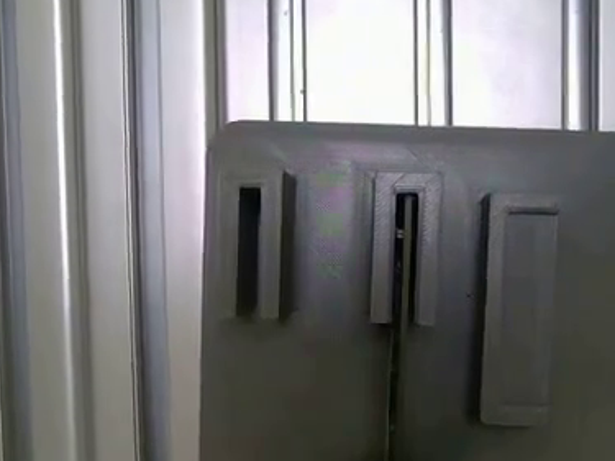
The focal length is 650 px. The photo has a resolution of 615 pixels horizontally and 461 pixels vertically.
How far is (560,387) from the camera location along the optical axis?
16.3 cm

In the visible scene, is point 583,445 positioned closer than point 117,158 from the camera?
Yes

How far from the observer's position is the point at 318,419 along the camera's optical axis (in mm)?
169

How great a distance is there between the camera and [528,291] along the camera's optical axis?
0.521 feet

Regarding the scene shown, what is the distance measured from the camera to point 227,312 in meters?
0.15

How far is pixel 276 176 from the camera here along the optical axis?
0.15 meters

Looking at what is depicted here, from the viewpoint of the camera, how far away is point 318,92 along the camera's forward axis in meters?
0.18

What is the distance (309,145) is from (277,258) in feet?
0.12

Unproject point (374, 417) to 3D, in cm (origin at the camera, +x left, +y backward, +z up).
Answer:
(-1.8, -16.8, -5.0)

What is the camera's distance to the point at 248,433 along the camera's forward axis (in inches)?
6.74

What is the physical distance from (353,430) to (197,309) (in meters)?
0.05

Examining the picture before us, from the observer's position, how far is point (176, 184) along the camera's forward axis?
7.15 inches

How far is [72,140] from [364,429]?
11.3 cm

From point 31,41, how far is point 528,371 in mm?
161

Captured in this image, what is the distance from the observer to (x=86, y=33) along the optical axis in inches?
7.33

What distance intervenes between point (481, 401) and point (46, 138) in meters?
0.14

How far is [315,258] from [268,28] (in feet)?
0.21

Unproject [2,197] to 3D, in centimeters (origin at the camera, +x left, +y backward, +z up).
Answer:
(8.6, -18.9, 0.9)

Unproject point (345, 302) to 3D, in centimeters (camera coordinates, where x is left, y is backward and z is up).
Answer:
(-1.0, -17.0, -1.9)

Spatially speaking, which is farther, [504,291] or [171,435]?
[171,435]
